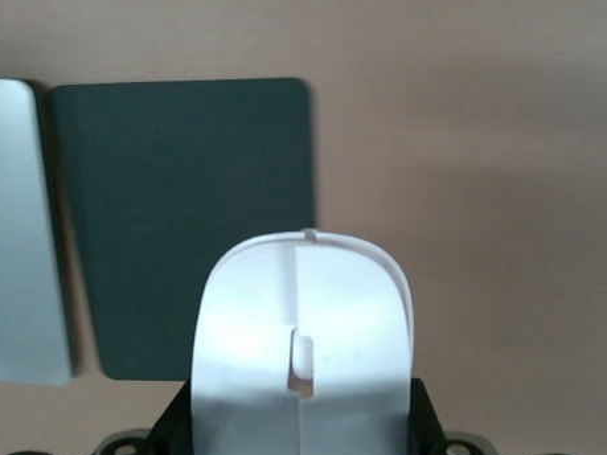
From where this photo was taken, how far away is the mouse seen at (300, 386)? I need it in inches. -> 5.3 in
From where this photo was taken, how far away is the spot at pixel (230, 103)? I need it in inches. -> 12.1 in
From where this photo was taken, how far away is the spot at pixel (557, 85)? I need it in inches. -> 11.2 in
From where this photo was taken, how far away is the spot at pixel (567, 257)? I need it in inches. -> 12.4 in
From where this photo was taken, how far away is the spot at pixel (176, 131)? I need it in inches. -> 12.4 in
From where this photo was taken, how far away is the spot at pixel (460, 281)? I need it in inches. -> 12.9 in
